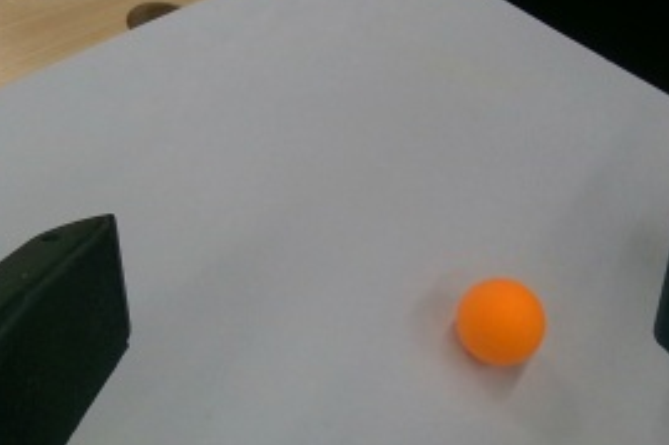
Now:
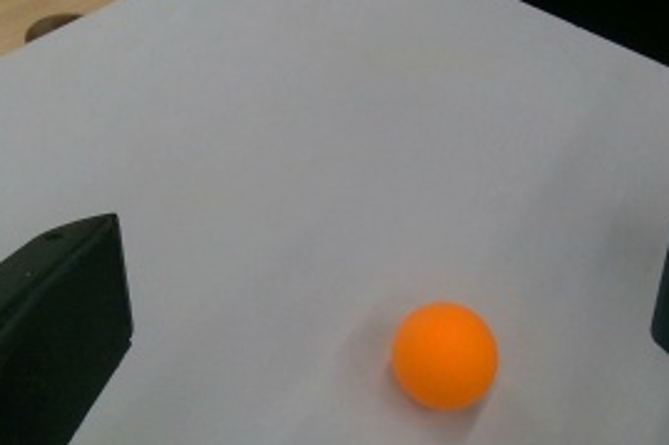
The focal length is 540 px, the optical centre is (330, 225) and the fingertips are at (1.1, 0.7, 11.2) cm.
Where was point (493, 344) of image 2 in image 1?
[542, 312]
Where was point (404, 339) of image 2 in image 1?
[467, 305]
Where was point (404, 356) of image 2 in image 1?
[467, 319]
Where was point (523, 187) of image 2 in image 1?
[559, 193]
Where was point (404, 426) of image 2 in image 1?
[462, 377]
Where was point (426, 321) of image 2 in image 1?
[487, 292]
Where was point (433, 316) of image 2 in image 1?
[493, 288]
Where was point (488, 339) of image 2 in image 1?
[539, 308]
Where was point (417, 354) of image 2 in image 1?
[479, 318]
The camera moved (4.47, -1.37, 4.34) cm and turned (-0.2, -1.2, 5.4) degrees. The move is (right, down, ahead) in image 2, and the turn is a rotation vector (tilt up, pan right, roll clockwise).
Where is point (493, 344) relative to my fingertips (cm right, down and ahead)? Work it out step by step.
Match in image 1: (542, 312)
Lens distortion: small
With the camera's turn undone = (542, 312) rotated by (0.2, 1.2, -5.4) degrees = (562, 290)
Parallax in x = 562 − 493 = 69 px
Pixels from centre = 562 − 330 = 232 px
Depth = (focal length × move right − pixels from centre × move ahead) ÷ parallax = (540 × 4.47 − 232 × 4.34) ÷ 69 = (2413.8 − 1006.88) ÷ 69 = 1406.92 ÷ 69 = 20.4 cm
Right of the camera = (x − centre x) × depth ÷ focal length = (493 − 330) × 20.4 ÷ 540 = 6.2 cm
Down from the camera = (y − centre y) × depth ÷ focal length = (344 − 225) × 20.4 ÷ 540 = 4.5 cm
From the fingertips = (right, down, depth) − fingertips = (6.2, 4.5, 20.4) − (1.1, 0.7, 11.2) = (5.1, 3.8, 9.2) cm
Between the fingers? no
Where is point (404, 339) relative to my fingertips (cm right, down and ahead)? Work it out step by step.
Match in image 1: (467, 305)
Lens distortion: small
With the camera's turn undone = (467, 305) rotated by (0.2, 1.2, -5.4) degrees = (486, 290)
Parallax in x = 486 − 404 = 82 px
Pixels from centre = 486 − 330 = 156 px
Depth = (focal length × move right − pixels from centre × move ahead) ÷ parallax = (540 × 4.47 − 156 × 4.34) ÷ 82 = (2413.8 − 677.04) ÷ 82 = 1736.76 ÷ 82 = 21.2 cm
Right of the camera = (x − centre x) × depth ÷ focal length = (404 − 330) × 21.2 ÷ 540 = 2.9 cm
Down from the camera = (y − centre y) × depth ÷ focal length = (339 − 225) × 21.2 ÷ 540 = 4.5 cm
From the fingertips = (right, down, depth) − fingertips = (2.9, 4.5, 21.2) − (1.1, 0.7, 11.2) = (1.8, 3.8, 10.0) cm
Between the fingers? no
